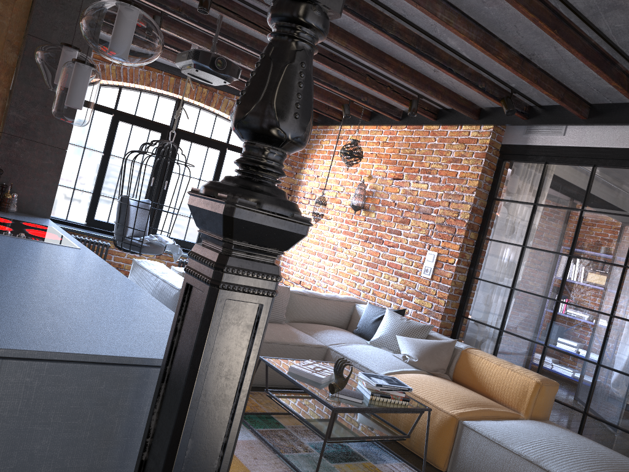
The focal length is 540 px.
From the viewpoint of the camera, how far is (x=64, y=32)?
3.73 metres

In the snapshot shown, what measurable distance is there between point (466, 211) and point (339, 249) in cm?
176

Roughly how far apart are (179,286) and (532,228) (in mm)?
2982

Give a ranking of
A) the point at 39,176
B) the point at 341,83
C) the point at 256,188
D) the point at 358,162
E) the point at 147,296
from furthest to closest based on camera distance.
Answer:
1. the point at 358,162
2. the point at 341,83
3. the point at 39,176
4. the point at 147,296
5. the point at 256,188

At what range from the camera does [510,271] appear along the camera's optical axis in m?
4.75

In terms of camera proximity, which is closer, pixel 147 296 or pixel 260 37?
pixel 147 296

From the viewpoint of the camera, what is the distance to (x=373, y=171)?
6111 mm

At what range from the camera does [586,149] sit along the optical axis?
4402 mm

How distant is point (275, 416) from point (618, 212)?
2958 millimetres

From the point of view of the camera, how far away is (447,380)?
13.3 ft

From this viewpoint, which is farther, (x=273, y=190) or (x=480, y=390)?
(x=480, y=390)

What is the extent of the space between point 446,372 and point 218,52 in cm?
351

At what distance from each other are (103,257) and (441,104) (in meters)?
4.34

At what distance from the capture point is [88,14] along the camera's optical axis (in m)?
2.29

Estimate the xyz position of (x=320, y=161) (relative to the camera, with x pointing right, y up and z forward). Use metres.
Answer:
(0.07, 0.99, 6.95)

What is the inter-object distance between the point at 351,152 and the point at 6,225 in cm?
364

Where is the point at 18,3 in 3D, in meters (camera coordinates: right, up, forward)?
(-2.00, 1.59, 3.67)

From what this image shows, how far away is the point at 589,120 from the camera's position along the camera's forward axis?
4.19 meters

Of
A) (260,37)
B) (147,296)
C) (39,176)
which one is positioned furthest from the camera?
(260,37)

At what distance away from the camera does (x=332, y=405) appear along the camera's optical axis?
2748mm

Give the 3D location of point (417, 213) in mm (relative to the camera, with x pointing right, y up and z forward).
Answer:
(1033, 261, 5467)

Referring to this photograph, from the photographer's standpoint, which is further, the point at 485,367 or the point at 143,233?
the point at 143,233

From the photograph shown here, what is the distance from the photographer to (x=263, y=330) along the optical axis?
1.12 meters
